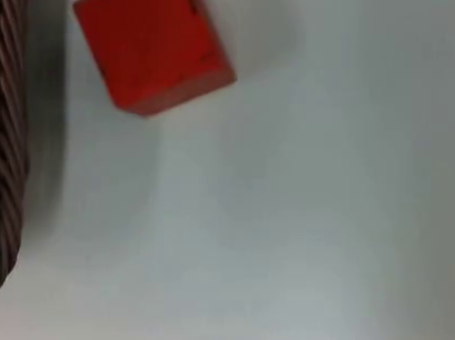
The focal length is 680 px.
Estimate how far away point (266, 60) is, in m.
0.32
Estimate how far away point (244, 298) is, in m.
0.33
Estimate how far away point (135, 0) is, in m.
0.28
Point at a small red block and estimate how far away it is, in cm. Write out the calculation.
Position in the image: (152, 38)
Opposite edges: (99, 66), (208, 18)
Size in pixels = √((208 - 99)² + (66 - 18)²) = 119 px
Real size ≈ 4.9 cm
Distance from the camera = focal length · real size / size in pixels = 680 · 4.9 / 119 = 28.0 cm
